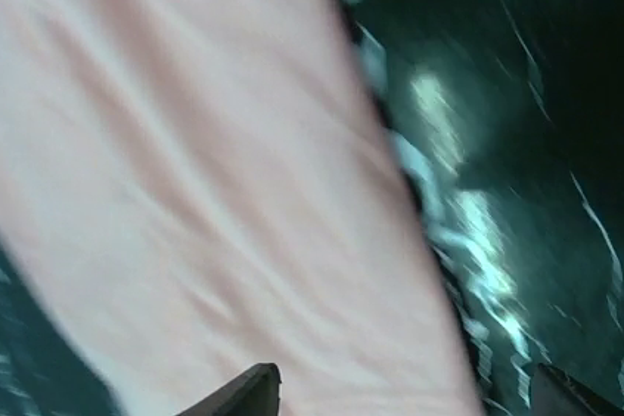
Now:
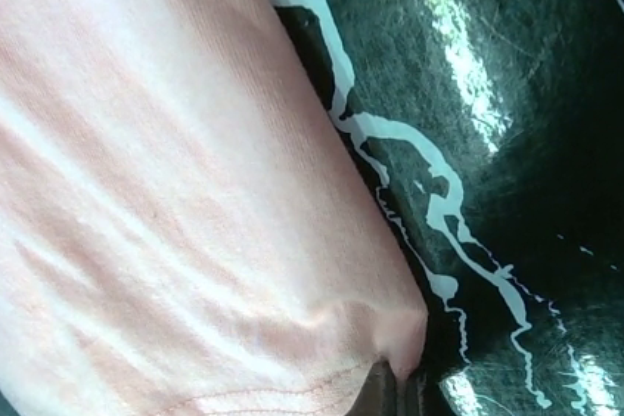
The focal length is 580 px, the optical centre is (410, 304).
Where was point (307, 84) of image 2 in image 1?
[411, 211]
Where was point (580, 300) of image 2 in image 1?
[557, 340]
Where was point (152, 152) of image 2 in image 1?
[304, 239]
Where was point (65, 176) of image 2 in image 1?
[235, 247]
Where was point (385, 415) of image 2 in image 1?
on the gripper
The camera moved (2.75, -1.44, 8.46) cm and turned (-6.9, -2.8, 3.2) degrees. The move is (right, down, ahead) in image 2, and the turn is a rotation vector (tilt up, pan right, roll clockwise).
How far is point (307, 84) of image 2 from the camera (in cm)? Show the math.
Match in image 1: (411, 211)
Lens distortion: small
Corrected for the turn = (411, 211) rotated by (6.9, 2.8, -3.2) degrees = (432, 137)
Parallax in x = 432 - 307 = 125 px
Pixels from centre = 432 - 410 = 22 px
Depth = (focal length * move right - pixels from centre * move ahead) / parallax = (580 * 2.75 - 22 * 8.46) / 125 = (1595 - 186.12) / 125 = 1408.88 / 125 = 11.3 cm
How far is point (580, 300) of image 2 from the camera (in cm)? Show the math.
Match in image 1: (557, 340)
Lens distortion: small
Corrected for the turn = (557, 340) rotated by (6.9, 2.8, -3.2) degrees = (588, 261)
Parallax in y = 261 - 300 = -39 px
Pixels from centre = 261 - 304 = -43 px
Depth = (focal length * move down - pixels from centre * move ahead) / parallax = (580 * (-1.44) - (-43) * 8.46) / (-39) = (-835.2 - (-363.78)) / (-39) = -471.42 / (-39) = 12.1 cm
